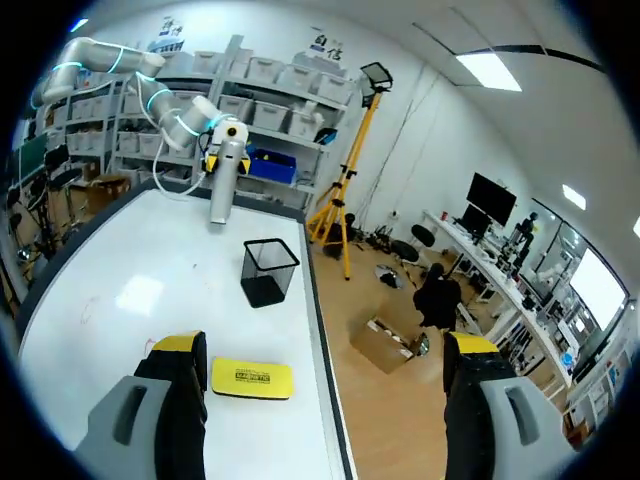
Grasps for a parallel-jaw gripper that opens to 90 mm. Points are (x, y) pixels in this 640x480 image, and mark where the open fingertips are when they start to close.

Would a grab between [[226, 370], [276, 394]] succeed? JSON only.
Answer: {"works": false, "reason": "too_narrow"}

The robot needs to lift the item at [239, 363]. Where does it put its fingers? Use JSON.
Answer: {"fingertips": [[251, 361], [252, 406]]}

